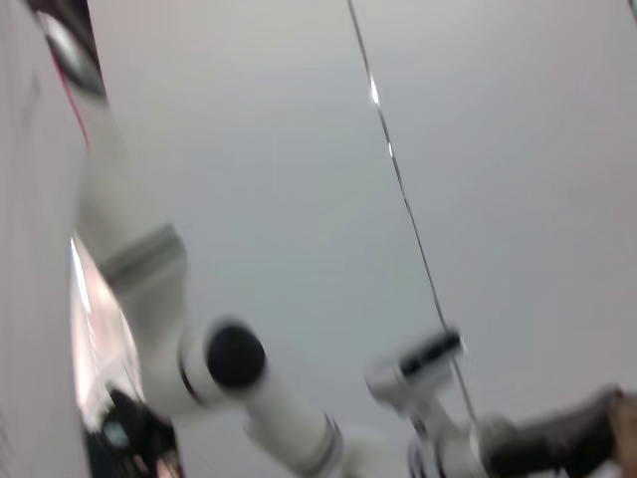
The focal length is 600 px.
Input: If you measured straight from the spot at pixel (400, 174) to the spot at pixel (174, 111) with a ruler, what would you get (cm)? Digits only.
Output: 36.8
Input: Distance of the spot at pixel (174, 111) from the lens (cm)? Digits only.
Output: 95.2
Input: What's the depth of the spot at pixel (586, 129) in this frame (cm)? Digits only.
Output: 89.2
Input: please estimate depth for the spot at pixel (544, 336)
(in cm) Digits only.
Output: 84.5
